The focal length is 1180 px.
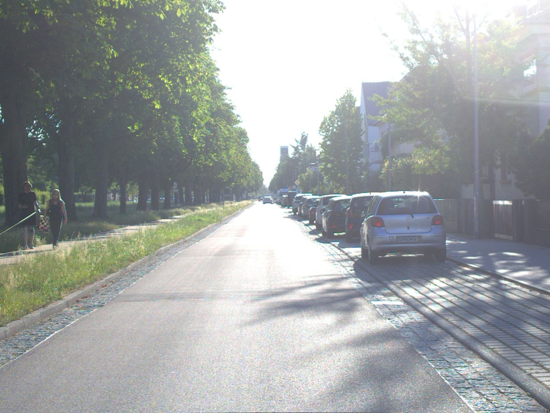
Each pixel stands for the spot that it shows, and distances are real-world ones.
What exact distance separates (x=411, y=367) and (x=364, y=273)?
1311 centimetres

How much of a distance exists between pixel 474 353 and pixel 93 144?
176ft

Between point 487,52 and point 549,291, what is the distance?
23002 millimetres

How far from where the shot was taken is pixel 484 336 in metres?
12.3

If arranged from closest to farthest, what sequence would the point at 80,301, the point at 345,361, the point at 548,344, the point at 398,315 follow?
the point at 345,361 < the point at 548,344 < the point at 398,315 < the point at 80,301

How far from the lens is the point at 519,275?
20.3 meters

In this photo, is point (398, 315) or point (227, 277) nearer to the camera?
point (398, 315)

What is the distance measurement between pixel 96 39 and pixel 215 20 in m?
8.18

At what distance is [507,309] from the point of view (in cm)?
1520

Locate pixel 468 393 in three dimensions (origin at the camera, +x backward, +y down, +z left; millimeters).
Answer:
(-8909, 1403, -1462)

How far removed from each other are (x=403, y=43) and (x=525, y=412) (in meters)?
34.6

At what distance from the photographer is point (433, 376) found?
967 cm

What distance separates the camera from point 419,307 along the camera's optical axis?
16.1m

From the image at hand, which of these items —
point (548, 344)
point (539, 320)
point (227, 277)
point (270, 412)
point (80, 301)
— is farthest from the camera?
point (227, 277)

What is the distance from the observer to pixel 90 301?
1795cm

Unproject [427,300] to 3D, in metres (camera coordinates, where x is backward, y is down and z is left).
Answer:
(-16.83, 1.33, -2.17)

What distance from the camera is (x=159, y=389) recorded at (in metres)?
9.01

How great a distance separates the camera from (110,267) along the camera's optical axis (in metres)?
22.2

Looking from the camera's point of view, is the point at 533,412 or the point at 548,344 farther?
the point at 548,344

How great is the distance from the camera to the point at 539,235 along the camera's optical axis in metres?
29.0

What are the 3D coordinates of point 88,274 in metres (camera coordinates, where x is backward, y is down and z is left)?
(-20.33, 1.16, 3.21)

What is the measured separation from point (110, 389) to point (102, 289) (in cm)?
1040

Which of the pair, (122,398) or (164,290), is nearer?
(122,398)
